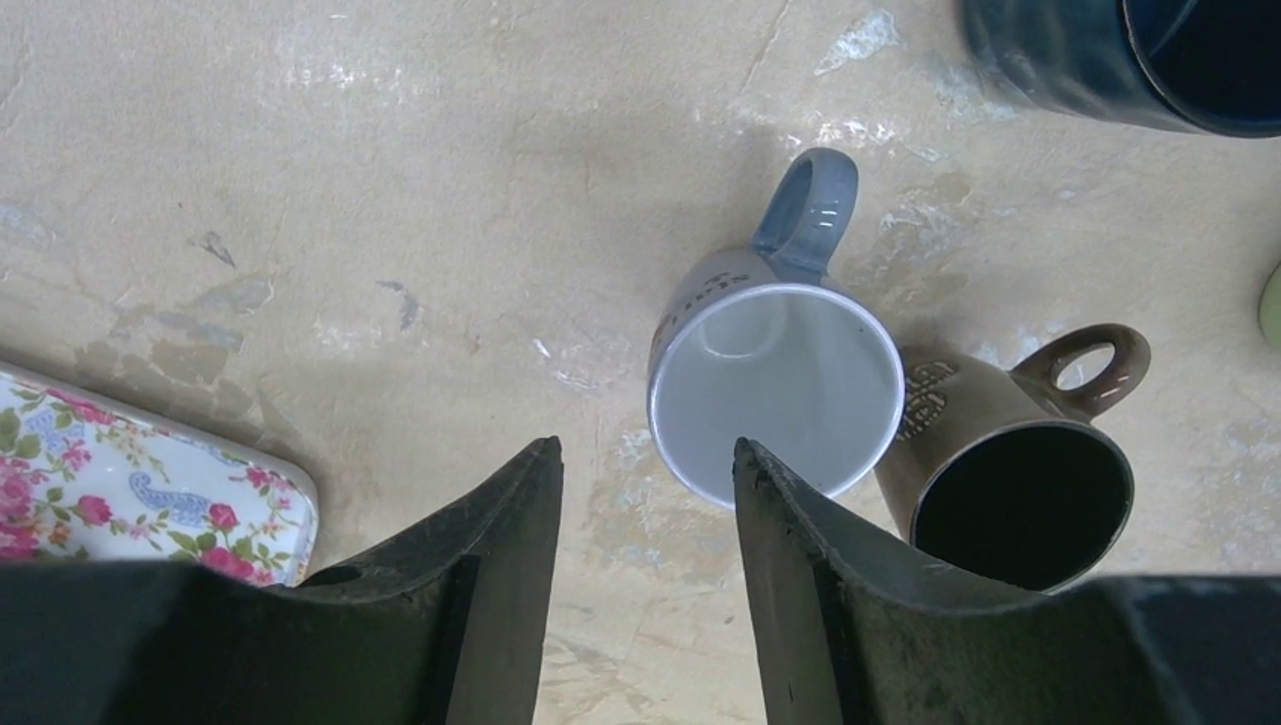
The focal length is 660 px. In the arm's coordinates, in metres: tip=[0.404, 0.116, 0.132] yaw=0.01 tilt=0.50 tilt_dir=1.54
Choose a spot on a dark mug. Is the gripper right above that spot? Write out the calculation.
Dark mug: at (1132, 52)
Where the gripper would land: (643, 435)
Error right in the image ≈ 0.108 m
Error up in the image ≈ 0.094 m
Image right, in the arm's axes = (cos(yaw), sin(yaw)) = (cos(0.01), sin(0.01)) = (1.000, 0.010)
Image up, in the arm's axes = (-sin(yaw), cos(yaw)) = (-0.010, 1.000)
Move = error right × image right + error up × image up = 0.108 × (1.000, 0.010) + 0.094 × (-0.010, 1.000) = (0.107, 0.095) m
Target = tip + move = (0.404, 0.116) + (0.107, 0.095) = (0.511, 0.211) m
Length of the move = √(0.107² + 0.095²) = 0.143 m
Lined up (within 0.02 m)? 0.143 ≥ 0.02, so no
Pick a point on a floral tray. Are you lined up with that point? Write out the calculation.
Floral tray: at (126, 487)
Where the gripper would land: (643, 435)
Error right in the image ≈ -0.222 m
Error up in the image ≈ -0.063 m
Image right, in the arm's axes = (cos(yaw), sin(yaw)) = (cos(0.01), sin(0.01)) = (1.000, 0.010)
Image up, in the arm's axes = (-sin(yaw), cos(yaw)) = (-0.010, 1.000)
Move = error right × image right + error up × image up = -0.222 × (1.000, 0.010) + (-0.063) × (-0.010, 1.000) = (-0.221, -0.065) m
Target = tip + move = (0.404, 0.116) + (-0.221, -0.065) = (0.183, 0.051) m
Length of the move = √((-0.221)² + (-0.065)²) = 0.230 m
Lined up (within 0.02 m)? 0.230 ≥ 0.02, so no
